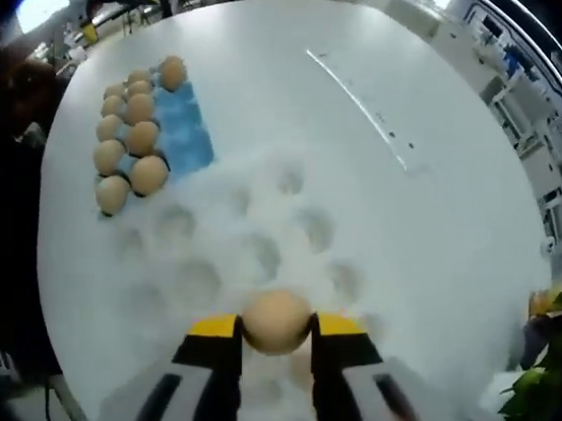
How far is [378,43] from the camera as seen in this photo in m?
0.444

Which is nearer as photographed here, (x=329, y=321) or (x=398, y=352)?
(x=329, y=321)

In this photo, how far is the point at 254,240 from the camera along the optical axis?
0.174m

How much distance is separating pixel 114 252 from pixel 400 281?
27.1 centimetres

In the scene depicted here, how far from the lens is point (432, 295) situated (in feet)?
0.466

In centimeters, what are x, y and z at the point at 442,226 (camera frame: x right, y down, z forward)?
(16.9, 1.6, 17.6)

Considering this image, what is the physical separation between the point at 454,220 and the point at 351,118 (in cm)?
18.9

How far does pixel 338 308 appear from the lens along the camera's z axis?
144 mm

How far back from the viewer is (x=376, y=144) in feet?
0.778

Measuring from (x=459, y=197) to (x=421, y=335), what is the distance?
174 mm

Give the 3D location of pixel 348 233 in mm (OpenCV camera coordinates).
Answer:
(57, 20, 176)

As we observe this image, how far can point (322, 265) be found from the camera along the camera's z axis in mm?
162

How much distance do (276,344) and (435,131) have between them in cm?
36.3

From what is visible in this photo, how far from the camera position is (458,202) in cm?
19.2

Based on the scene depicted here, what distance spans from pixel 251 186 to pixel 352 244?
10.7cm

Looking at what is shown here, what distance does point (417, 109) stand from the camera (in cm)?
29.6

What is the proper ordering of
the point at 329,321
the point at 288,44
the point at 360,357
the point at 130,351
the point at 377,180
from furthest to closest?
the point at 288,44
the point at 377,180
the point at 130,351
the point at 329,321
the point at 360,357

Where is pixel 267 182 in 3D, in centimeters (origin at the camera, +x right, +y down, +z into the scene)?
(-1.3, -2.8, 20.6)

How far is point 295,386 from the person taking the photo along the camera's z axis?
112mm

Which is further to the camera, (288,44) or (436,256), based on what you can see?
(288,44)

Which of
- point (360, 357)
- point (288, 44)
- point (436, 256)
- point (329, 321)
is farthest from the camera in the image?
point (288, 44)

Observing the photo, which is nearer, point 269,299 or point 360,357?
point 360,357

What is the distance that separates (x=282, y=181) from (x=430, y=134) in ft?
0.831
